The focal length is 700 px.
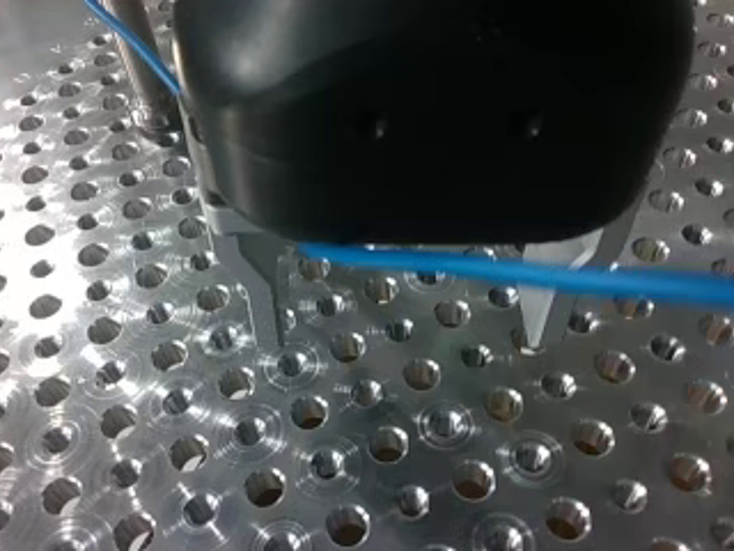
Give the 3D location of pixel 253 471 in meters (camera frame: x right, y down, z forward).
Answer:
(-0.025, 0.043, 0.153)

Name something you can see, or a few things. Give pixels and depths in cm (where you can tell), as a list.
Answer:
- blue cable [574, 276]
- plain post [136, 58]: 21.5 cm

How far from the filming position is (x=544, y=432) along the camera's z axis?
0.156 metres

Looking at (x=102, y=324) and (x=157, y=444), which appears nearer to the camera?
(x=157, y=444)

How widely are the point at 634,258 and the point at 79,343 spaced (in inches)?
5.79

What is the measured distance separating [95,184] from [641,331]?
165mm

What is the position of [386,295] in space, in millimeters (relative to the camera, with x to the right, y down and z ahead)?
(5, 5, 184)

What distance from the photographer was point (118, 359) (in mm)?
175

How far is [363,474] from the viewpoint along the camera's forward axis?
15.1 cm

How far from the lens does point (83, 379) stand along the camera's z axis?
17.2 cm

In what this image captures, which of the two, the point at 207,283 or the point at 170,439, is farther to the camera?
the point at 207,283

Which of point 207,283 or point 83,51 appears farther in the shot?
point 83,51

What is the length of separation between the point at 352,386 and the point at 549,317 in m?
0.048

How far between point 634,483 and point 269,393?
8.3cm

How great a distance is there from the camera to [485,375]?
0.166 m

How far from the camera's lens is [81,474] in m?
0.155

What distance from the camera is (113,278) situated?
0.632 ft

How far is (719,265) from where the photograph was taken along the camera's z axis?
18.4cm
